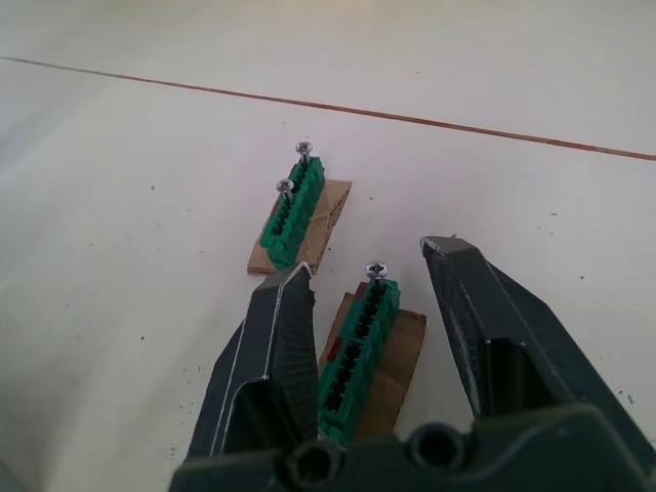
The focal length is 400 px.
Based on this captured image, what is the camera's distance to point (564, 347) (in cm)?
6.3

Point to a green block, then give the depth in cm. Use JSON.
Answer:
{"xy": [359, 333], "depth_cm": 11.6}

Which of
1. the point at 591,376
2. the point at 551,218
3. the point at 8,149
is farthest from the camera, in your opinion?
the point at 8,149

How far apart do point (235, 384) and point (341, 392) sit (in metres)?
0.05

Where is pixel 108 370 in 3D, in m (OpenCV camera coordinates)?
(-0.074, 0.042, 0.133)

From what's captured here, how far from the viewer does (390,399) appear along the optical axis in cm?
11.1

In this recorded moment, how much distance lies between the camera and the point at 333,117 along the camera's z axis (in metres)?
0.20

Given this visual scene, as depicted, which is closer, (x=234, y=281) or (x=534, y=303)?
(x=534, y=303)

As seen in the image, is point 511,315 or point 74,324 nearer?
point 511,315

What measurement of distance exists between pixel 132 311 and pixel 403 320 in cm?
9.8

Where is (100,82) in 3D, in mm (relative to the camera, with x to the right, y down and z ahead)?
(-153, -110, 264)

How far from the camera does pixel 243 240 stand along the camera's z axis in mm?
162

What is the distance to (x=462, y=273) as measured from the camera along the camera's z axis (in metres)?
0.08

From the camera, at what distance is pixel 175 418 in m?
0.12

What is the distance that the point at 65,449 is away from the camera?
4.71 inches

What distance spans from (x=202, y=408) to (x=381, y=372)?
63mm

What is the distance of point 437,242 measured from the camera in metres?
0.09
